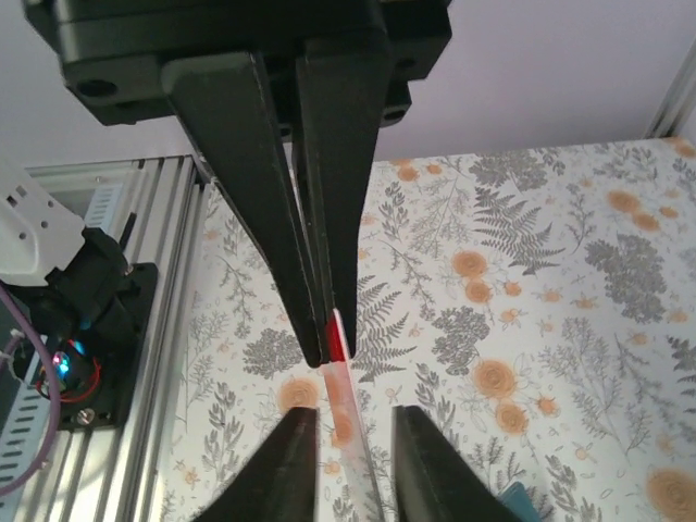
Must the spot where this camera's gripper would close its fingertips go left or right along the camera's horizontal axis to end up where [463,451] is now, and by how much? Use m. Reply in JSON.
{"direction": "right", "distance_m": 0.102}

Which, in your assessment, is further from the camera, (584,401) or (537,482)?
(584,401)

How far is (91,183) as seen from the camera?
2.221 ft

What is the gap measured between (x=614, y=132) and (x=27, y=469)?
854mm

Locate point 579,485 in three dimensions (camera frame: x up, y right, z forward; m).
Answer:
(-0.194, 0.199, 0.395)

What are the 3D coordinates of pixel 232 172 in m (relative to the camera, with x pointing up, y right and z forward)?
(0.020, -0.026, 0.104)

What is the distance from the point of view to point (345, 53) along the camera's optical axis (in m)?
0.10

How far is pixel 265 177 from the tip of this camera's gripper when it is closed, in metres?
0.06

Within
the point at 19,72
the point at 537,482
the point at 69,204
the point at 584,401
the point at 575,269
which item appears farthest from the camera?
the point at 69,204

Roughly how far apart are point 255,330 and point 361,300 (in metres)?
0.12

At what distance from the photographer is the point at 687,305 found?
0.50m

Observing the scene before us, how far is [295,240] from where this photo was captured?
0.11 meters

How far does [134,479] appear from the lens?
0.42 metres

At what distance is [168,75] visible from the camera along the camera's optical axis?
9.7cm

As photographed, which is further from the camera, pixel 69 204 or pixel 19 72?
pixel 69 204

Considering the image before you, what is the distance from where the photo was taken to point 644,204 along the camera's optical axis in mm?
602

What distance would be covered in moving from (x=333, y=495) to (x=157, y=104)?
0.37m

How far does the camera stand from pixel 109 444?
43.6 centimetres

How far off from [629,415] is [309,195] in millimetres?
451

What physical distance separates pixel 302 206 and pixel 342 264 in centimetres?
1.9

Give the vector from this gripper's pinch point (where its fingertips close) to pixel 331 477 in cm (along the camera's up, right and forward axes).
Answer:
(-15.7, -1.8, 31.5)

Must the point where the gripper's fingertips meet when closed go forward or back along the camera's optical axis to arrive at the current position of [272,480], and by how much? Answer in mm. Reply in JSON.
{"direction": "back", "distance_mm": 32}

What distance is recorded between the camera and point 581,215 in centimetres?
59.4

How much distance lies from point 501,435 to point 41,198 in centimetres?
43.8

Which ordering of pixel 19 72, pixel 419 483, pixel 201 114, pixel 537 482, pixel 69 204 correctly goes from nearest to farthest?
pixel 419 483 < pixel 201 114 < pixel 537 482 < pixel 19 72 < pixel 69 204

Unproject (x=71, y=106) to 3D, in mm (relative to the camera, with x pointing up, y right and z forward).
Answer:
(209, -374, 630)

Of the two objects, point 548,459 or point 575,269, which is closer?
point 548,459
